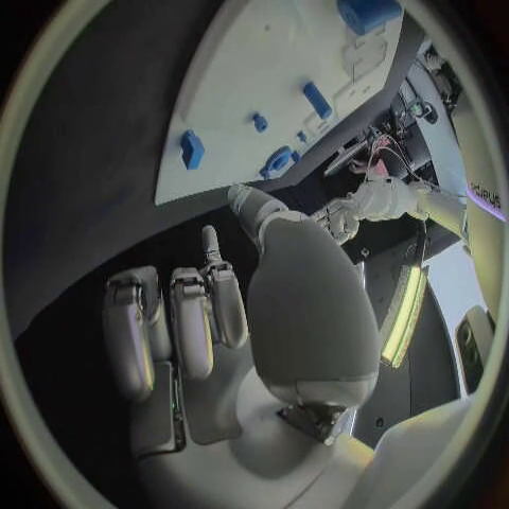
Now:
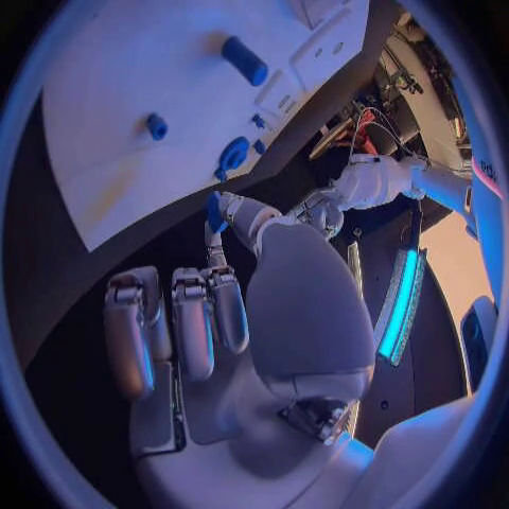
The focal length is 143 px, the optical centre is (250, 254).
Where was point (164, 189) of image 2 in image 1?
[227, 172]
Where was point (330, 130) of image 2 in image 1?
[346, 150]
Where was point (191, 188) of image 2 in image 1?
[241, 178]
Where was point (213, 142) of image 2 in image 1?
[270, 145]
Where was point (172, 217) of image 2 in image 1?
[216, 201]
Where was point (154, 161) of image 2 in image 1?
[234, 146]
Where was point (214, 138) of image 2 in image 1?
[272, 142]
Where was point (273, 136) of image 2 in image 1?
[305, 150]
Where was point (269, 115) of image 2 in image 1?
[310, 133]
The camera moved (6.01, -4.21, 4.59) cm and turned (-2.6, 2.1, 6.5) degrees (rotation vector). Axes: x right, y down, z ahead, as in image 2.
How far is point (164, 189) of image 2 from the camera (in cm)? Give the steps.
Same point in image 1: (227, 172)
Lens distortion: too large to triangulate
Depth: about 17.1 cm
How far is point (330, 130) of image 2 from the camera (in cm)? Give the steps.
Same point in image 1: (346, 150)
Lens distortion: too large to triangulate
Depth: about 111.4 cm
